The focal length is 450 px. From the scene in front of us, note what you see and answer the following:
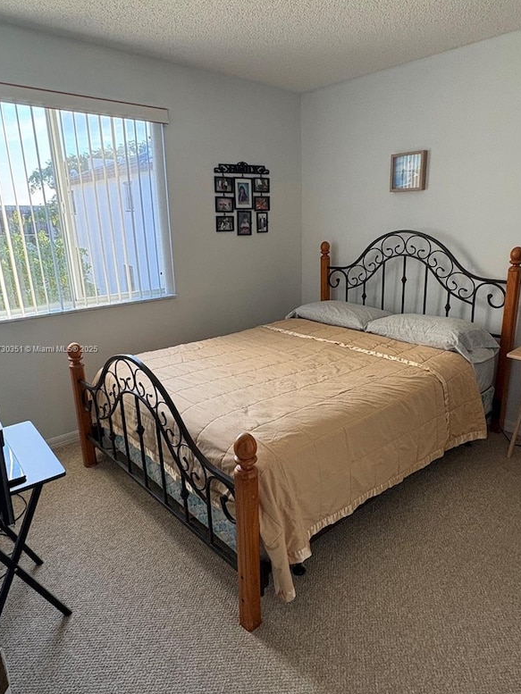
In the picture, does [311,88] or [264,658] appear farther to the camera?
[311,88]

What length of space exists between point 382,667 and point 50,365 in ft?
8.50

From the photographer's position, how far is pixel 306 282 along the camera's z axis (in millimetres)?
4400

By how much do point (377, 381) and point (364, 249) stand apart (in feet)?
5.86

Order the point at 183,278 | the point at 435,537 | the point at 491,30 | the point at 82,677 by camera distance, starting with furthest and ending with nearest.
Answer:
1. the point at 183,278
2. the point at 491,30
3. the point at 435,537
4. the point at 82,677

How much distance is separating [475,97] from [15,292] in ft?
10.6

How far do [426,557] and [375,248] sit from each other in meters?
2.46

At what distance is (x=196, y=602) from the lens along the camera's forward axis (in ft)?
6.06

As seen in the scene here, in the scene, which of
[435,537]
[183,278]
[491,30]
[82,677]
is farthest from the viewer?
[183,278]

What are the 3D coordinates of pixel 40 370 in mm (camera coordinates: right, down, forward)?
(-1471, 156, 3043)

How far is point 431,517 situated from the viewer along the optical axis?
7.52 feet

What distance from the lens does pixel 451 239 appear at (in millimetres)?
3248

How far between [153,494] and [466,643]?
1.50 metres

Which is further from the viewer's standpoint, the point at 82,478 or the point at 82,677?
the point at 82,478

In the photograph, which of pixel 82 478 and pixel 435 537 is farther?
pixel 82 478

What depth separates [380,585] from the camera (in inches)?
74.7

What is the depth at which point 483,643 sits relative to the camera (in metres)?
1.63

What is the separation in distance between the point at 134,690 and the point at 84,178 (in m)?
2.81

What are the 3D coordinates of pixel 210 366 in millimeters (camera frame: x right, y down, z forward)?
(-301, 119, 2727)

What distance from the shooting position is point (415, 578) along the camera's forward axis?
193 centimetres

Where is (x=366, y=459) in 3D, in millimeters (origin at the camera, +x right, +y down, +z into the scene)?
(482, 510, 2033)

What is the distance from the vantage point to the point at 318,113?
12.9ft

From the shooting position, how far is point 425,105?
3.21m
